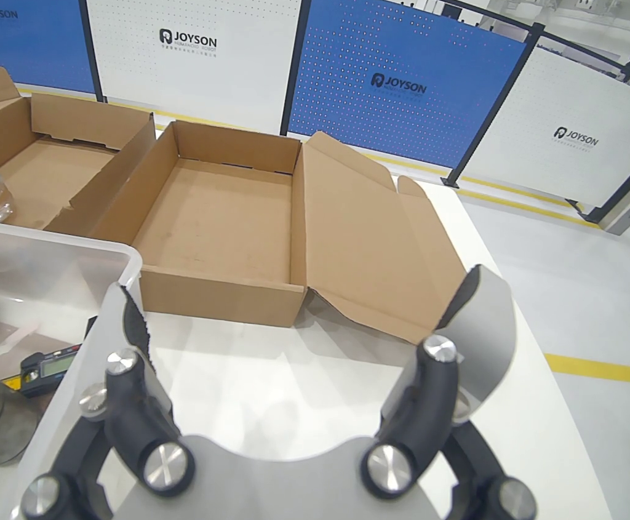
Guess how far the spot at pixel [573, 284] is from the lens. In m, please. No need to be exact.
1.95 m

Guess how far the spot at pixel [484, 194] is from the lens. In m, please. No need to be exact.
2.57 m

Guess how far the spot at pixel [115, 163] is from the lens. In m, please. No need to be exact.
0.35 m

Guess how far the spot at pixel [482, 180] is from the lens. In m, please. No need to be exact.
2.64 m

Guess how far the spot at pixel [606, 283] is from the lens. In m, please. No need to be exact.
2.06 m

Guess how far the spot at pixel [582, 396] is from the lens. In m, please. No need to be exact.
1.35 m

